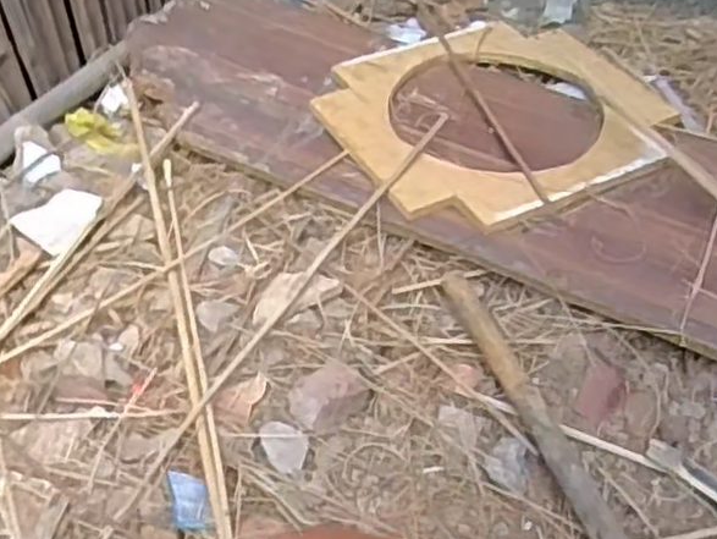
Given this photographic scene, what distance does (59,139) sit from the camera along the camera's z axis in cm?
128.2

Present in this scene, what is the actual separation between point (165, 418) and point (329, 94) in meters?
0.590

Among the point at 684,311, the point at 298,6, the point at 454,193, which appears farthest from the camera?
the point at 298,6

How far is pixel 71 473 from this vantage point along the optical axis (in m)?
0.887

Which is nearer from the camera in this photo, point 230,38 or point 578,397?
point 578,397

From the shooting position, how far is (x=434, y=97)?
130.8cm

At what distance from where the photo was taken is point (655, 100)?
1.275 m

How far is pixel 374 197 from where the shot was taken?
1.133 meters

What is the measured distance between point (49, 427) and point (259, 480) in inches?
9.56

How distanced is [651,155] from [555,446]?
1.577 feet

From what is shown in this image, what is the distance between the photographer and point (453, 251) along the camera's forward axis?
109.6cm

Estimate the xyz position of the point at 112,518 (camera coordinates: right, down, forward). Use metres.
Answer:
(-0.253, 0.257, 0.850)

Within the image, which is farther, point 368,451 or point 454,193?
point 454,193

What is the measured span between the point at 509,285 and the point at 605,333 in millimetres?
141

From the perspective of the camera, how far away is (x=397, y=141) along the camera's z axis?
3.918 feet

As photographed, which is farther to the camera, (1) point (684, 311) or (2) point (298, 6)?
(2) point (298, 6)

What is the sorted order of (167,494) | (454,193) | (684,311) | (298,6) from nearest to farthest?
1. (167,494)
2. (684,311)
3. (454,193)
4. (298,6)

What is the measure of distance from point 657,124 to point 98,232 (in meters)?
0.820

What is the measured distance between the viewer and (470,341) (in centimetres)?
102.9

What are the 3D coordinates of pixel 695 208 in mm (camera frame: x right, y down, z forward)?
(452, -82, 1104)

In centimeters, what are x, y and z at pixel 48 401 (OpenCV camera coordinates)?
(-35.4, 15.1, 94.8)

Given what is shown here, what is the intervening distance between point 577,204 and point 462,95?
0.964ft

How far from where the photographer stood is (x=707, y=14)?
1.542m
